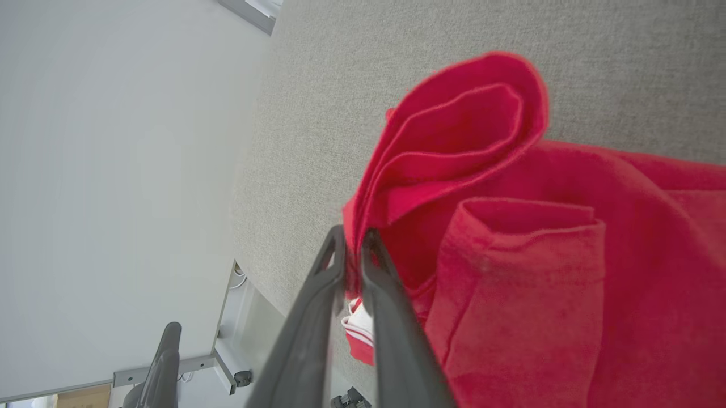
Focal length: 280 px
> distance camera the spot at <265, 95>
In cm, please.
I'd say 41.2 cm.
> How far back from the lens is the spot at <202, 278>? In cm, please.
80.9 cm.
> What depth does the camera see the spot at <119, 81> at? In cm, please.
The spot at <119, 81> sits about 58.9 cm away.
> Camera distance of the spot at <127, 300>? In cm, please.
Its depth is about 69.5 cm.
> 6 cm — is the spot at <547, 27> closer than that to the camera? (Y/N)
N
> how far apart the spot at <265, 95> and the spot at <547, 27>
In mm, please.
Approximately 366 mm.
